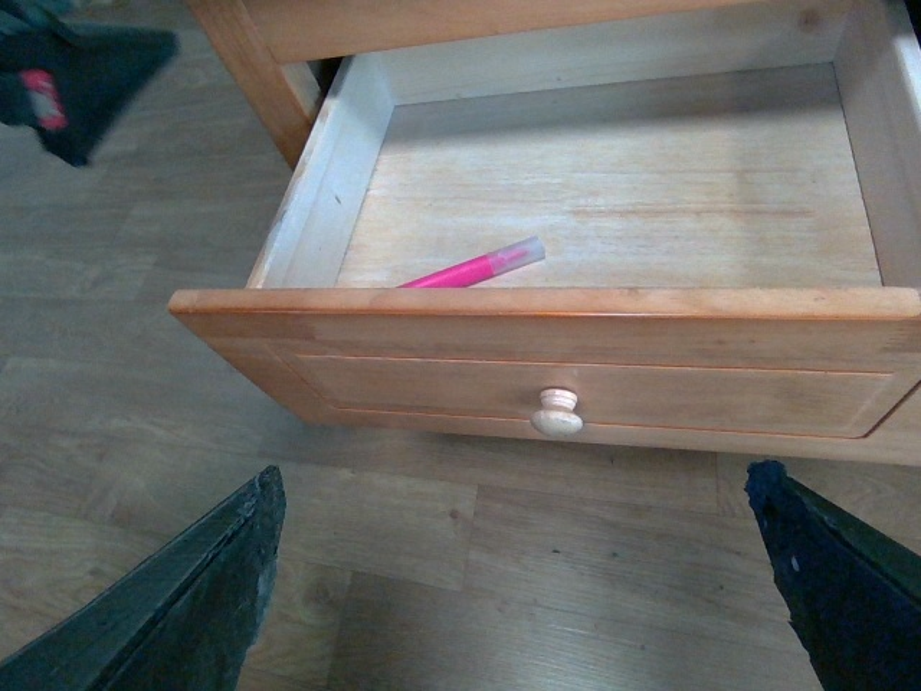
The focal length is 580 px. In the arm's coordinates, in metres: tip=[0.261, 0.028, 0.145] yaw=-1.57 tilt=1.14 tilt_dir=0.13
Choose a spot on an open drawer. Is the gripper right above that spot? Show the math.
Open drawer: at (547, 303)
Where the gripper would land: (612, 687)
Error right in the image ~ 0.005 m, ignoring height (the point only appears left of the landing spot because of the viewpoint)
Error up in the image ~ 0.104 m
Image right, in the arm's axes = (cos(yaw), sin(yaw)) = (cos(-1.57), sin(-1.57)) = (0.001, -1.000)
Image up, in the arm's axes = (-sin(yaw), cos(yaw)) = (1.000, 0.001)
Move = error right * image right + error up * image up = 0.005 * (0.001, -1.000) + 0.104 * (1.000, 0.001) = (0.104, -0.005) m
Target = tip + move = (0.261, 0.028) + (0.104, -0.005) = (0.365, 0.023) m
Length of the move = sqrt(0.104**2 + (-0.005)**2) = 0.104 m
Lined up (within 0.02 m)? 0.104 >= 0.02, so no
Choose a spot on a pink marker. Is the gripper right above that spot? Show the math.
Pink marker: at (469, 268)
Where the gripper would land: (612, 687)
Error right in the image ~ -0.048 m
Error up in the image ~ 0.211 m
Image right, in the arm's axes = (cos(yaw), sin(yaw)) = (cos(-1.57), sin(-1.57)) = (0.001, -1.000)
Image up, in the arm's axes = (-sin(yaw), cos(yaw)) = (1.000, 0.001)
Move = error right * image right + error up * image up = -0.048 * (0.001, -1.000) + 0.211 * (1.000, 0.001) = (0.211, 0.048) m
Target = tip + move = (0.261, 0.028) + (0.211, 0.048) = (0.472, 0.076) m
Length of the move = sqrt(0.211**2 + 0.048**2) = 0.216 m
Lined up (within 0.02 m)? 0.216 >= 0.02, so no
